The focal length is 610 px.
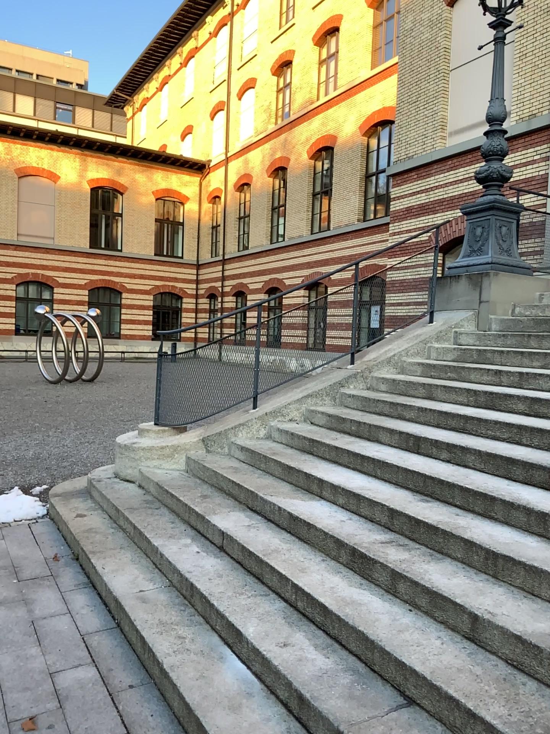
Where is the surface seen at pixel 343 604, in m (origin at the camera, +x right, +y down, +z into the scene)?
(0.31, 1.10, 2.72)

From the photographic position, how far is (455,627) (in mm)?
2492

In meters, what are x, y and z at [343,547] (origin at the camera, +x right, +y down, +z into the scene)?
(0.37, 1.01, 3.25)

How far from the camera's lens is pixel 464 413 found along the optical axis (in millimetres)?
4293

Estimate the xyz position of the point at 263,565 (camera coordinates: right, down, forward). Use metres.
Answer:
(-0.06, 1.12, 3.31)

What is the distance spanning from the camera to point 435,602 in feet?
8.62

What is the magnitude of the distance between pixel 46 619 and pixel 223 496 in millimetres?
1448

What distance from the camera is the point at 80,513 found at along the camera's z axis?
16.3 feet

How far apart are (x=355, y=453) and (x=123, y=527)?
5.81 feet

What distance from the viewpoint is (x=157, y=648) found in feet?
9.34

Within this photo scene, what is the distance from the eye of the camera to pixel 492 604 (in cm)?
245

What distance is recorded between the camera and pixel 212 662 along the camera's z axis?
2750mm

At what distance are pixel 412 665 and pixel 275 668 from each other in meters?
0.58

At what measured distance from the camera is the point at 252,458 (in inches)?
190

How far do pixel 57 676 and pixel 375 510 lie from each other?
1.86 meters

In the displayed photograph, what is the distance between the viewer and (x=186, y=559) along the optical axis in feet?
11.8

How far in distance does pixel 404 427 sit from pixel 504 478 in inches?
41.3
